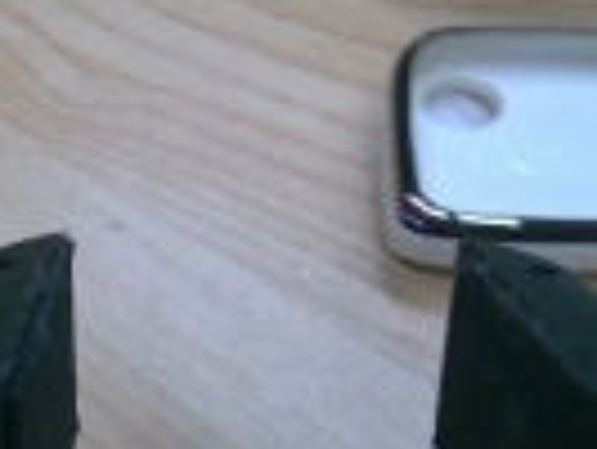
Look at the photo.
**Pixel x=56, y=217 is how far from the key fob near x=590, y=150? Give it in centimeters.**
8.5

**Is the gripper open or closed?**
The gripper is open.

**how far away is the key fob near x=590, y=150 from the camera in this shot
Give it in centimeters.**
15.7

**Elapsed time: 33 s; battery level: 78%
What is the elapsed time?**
The elapsed time is 33 s.

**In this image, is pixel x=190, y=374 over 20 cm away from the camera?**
No.

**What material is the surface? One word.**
Wood

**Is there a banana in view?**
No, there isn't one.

